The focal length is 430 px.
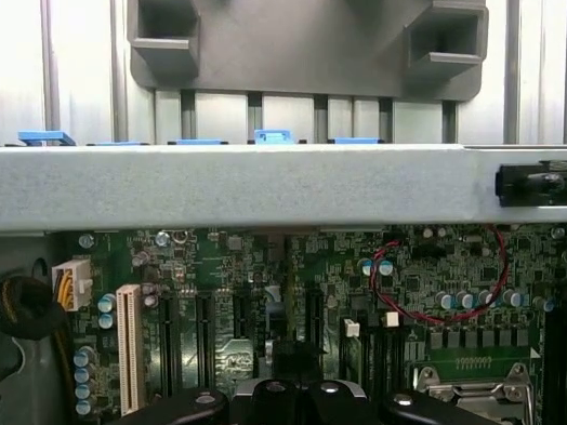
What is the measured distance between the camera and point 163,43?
21.0 centimetres

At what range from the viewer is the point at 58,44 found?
247 mm

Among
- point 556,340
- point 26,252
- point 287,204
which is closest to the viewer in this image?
point 287,204

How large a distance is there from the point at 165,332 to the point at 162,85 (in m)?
0.142

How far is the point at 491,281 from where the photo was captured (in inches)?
9.82

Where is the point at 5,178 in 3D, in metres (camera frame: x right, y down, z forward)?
(-0.055, -0.007, 0.083)

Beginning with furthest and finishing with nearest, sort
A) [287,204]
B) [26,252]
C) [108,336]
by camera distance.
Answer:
[108,336]
[26,252]
[287,204]

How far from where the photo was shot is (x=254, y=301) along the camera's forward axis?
9.43 inches

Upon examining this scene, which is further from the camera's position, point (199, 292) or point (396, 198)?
point (199, 292)

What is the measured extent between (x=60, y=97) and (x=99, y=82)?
25 millimetres

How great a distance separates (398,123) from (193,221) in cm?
20.5

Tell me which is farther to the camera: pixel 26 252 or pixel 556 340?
pixel 556 340

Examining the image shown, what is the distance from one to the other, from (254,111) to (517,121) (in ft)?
0.539

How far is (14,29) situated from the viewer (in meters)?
0.244

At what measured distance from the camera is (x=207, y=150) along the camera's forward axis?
8.6cm

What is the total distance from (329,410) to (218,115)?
0.647 ft

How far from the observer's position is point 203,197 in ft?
0.284

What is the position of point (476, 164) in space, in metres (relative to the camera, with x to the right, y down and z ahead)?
(0.041, -0.010, 0.092)

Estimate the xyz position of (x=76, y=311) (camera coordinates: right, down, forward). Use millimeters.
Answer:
(-115, 55, 232)

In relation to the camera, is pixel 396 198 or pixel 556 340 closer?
pixel 396 198

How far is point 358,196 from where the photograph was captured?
8.9 cm

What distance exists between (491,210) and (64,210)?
0.090 meters

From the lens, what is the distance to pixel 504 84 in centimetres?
26.7
